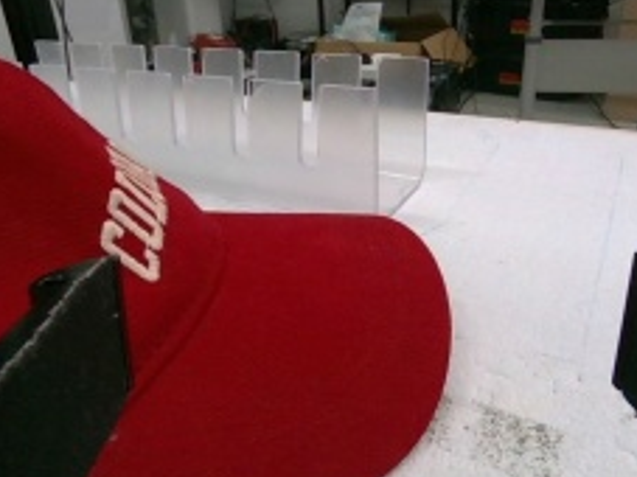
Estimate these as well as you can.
i need the depth for point [506, 447]
About 168 millimeters.
Find the brim and give the pixel. Answer "skip" if you can't see it.
[304, 349]
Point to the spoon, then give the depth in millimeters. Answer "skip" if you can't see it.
skip
